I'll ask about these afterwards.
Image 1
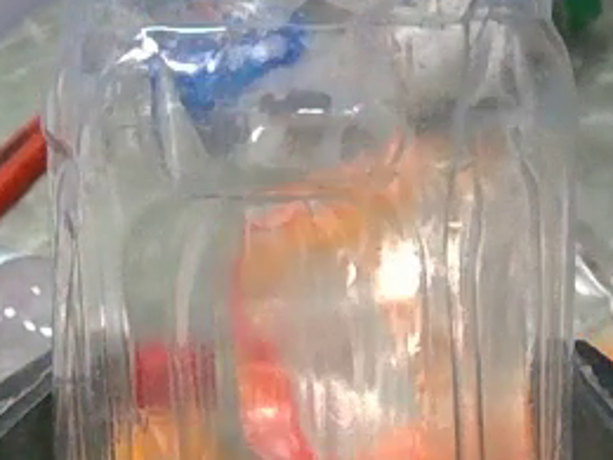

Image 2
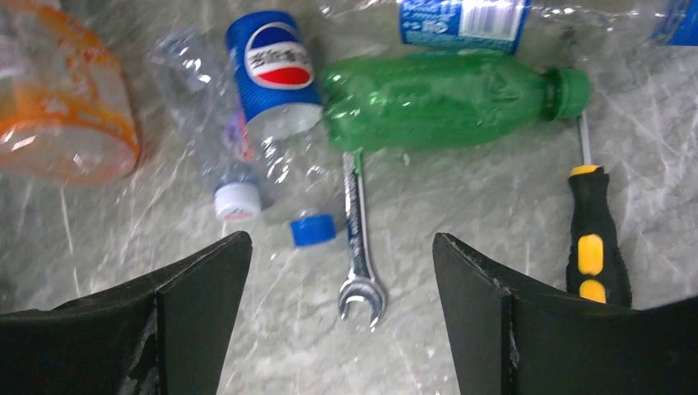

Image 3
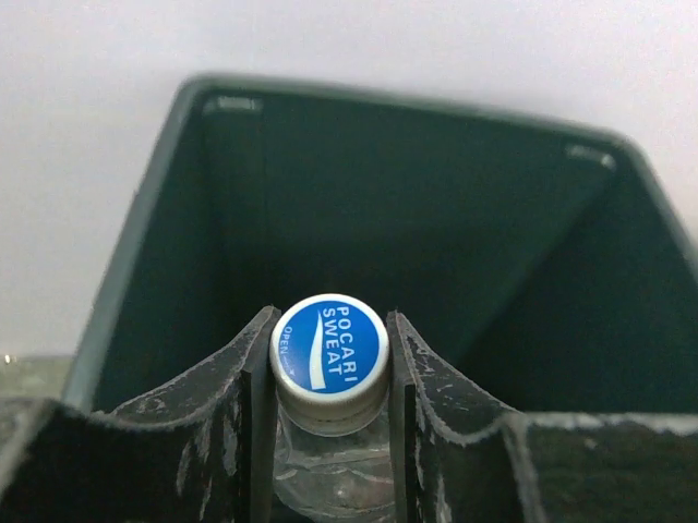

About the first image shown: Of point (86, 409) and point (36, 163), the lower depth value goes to point (86, 409).
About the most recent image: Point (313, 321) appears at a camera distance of 11.5 cm.
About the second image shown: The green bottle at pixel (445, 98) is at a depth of 21.0 cm.
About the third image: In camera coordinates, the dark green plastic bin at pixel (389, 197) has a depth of 36.6 cm.
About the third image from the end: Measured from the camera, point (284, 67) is 10.2 cm away.
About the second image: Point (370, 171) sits 27.0 cm from the camera.
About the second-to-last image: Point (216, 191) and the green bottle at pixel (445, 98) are 17.2 cm apart.
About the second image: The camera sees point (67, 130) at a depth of 25.8 cm.
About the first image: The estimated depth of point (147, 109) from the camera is 10.4 cm.
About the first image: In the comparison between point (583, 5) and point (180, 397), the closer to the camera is point (180, 397).
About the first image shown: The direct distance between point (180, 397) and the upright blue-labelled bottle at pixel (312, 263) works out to 2.0 cm.
